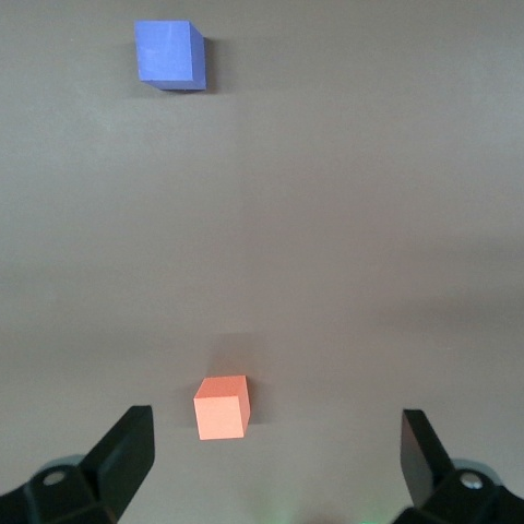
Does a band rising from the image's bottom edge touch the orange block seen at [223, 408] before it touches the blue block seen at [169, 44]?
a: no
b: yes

b

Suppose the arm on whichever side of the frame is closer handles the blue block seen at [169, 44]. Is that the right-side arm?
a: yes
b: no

b

